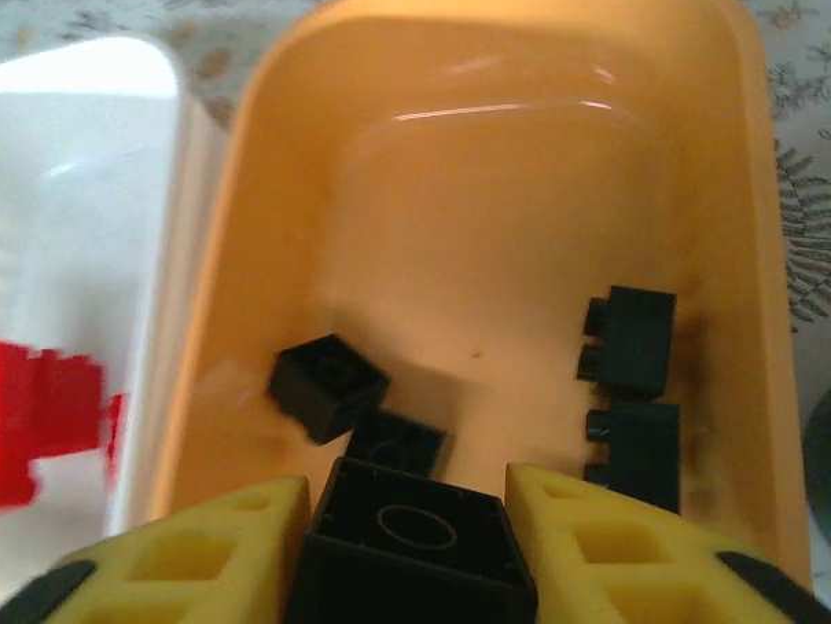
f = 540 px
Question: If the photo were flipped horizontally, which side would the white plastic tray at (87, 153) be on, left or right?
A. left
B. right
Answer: B

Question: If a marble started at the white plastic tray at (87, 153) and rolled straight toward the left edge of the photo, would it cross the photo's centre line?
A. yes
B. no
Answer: B

